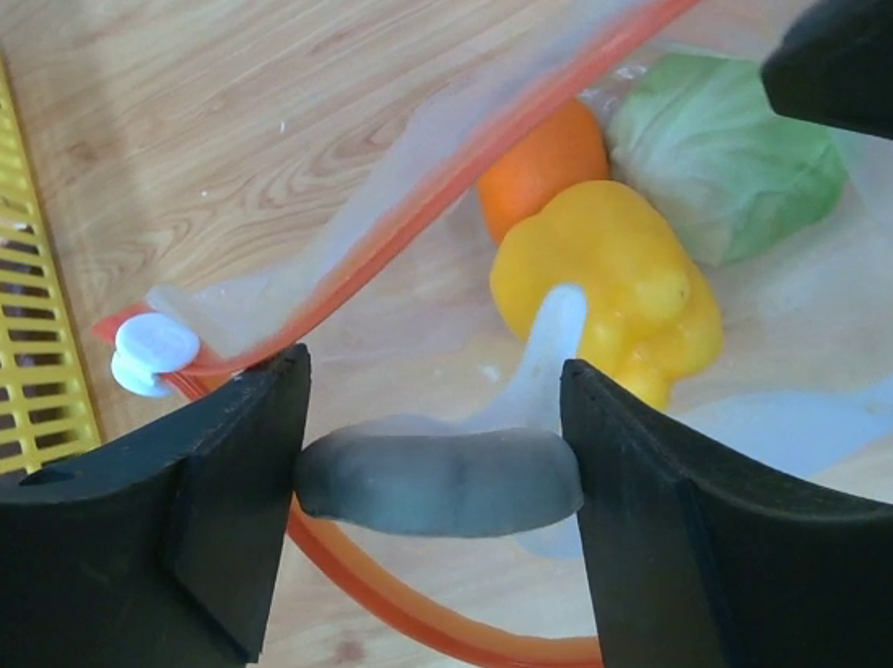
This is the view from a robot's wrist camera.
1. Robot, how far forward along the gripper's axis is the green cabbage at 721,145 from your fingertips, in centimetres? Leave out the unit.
11.2
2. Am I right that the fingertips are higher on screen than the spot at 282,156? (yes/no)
No.
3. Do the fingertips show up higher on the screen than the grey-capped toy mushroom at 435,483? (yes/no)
Yes.
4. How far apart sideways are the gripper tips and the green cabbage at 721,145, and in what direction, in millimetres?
right: 104
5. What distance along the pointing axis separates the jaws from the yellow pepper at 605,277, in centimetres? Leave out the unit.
7.8
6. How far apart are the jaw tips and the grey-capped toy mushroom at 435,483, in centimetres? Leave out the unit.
4.2
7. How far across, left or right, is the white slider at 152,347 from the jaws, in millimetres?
left: 56
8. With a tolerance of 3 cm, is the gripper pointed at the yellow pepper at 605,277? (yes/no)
No.
